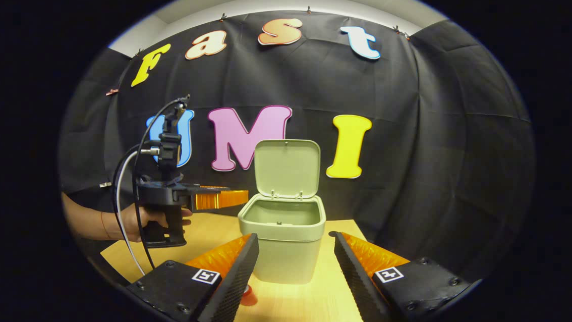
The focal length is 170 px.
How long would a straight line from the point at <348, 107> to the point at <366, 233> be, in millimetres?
around 752 millimetres
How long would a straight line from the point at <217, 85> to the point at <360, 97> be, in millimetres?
around 590 millimetres
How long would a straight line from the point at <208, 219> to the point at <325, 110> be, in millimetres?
around 832 millimetres
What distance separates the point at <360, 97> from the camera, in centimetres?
around 55.7 centimetres
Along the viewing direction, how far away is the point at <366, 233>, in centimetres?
around 74.6 centimetres
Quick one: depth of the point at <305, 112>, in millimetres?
around 588 millimetres
